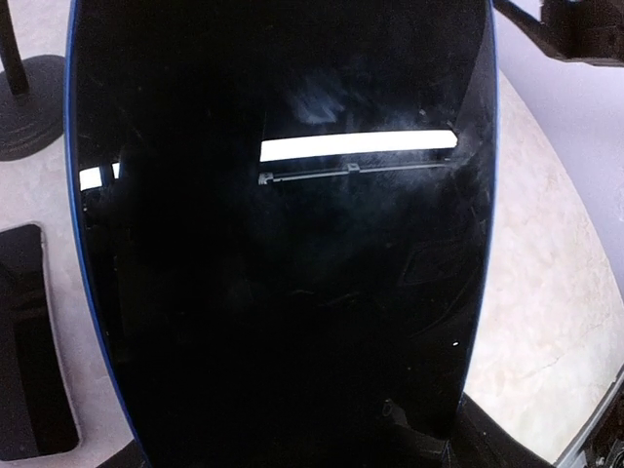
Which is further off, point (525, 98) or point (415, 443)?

Point (525, 98).

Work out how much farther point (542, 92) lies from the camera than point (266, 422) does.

44.4 cm.

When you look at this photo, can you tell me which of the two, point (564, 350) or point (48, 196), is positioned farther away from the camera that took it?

Point (564, 350).

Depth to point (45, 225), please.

18.4 cm.

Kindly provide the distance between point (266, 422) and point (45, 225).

21.6 cm.

